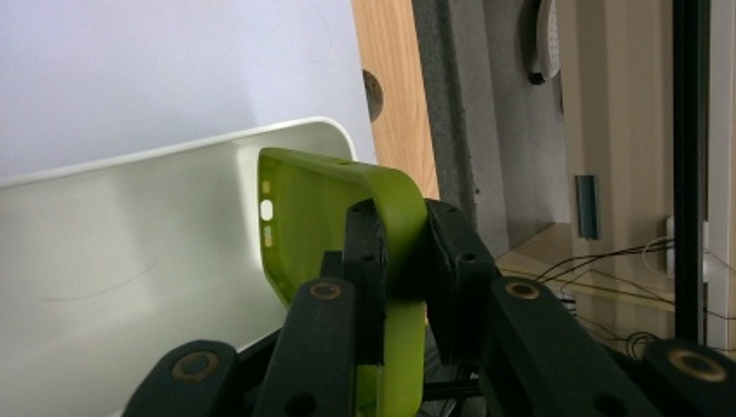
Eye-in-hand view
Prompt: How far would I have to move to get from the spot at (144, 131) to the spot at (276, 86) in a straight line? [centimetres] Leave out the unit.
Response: 9.4

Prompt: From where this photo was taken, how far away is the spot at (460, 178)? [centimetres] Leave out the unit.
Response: 140.3

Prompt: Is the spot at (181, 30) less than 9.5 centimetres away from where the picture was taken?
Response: Nope

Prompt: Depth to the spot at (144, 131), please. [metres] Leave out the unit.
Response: 0.223

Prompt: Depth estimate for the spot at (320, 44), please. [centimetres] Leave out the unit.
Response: 29.5

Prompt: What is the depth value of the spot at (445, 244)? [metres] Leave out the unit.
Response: 0.081

